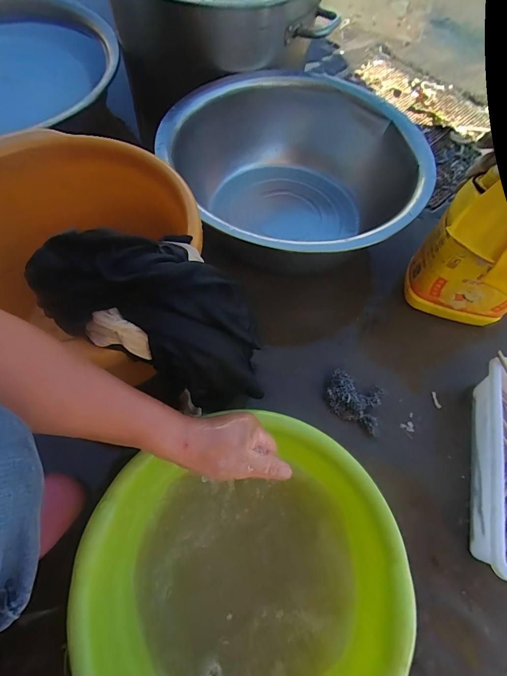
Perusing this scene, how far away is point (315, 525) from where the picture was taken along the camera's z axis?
0.474 meters

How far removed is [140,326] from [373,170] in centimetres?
69.8

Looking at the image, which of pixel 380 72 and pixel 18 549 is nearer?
pixel 18 549

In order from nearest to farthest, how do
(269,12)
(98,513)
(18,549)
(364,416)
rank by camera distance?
(18,549)
(98,513)
(364,416)
(269,12)

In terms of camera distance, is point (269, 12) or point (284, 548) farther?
point (269, 12)

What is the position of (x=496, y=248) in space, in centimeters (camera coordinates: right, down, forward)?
(35.4, -13.0, 51.5)

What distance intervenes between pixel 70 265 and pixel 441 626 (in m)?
0.659

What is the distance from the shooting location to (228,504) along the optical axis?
19.70 inches

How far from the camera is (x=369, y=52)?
1.226 meters

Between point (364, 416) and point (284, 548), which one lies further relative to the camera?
point (364, 416)

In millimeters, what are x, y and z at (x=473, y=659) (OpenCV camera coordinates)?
(297, 435, 477)

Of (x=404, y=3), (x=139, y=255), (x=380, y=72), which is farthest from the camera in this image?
(x=404, y=3)

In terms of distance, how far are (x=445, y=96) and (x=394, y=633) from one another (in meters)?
1.406

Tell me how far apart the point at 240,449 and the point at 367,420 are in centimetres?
33.2

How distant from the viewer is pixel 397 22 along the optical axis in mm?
1340

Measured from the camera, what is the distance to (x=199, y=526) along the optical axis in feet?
1.578

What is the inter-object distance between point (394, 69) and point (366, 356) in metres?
1.112

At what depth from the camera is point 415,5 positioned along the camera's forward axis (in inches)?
54.95

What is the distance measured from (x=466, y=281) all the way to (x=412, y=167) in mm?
295

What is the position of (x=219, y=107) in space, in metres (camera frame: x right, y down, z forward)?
(-0.076, -0.508, 0.779)

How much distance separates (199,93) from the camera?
2.439 ft

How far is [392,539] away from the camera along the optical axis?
0.405 metres

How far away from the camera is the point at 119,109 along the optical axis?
0.986m
